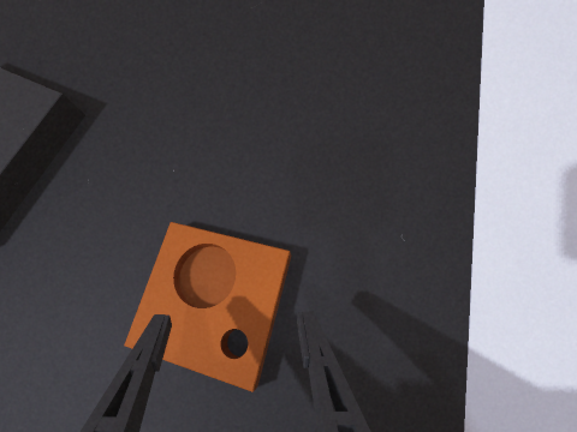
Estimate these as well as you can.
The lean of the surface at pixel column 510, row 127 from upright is 90°.
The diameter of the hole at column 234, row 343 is 0.5 inches.
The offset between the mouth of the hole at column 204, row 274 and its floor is 0.3 inches.
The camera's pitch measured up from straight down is 19°.
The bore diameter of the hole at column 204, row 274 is 1.2 inches.
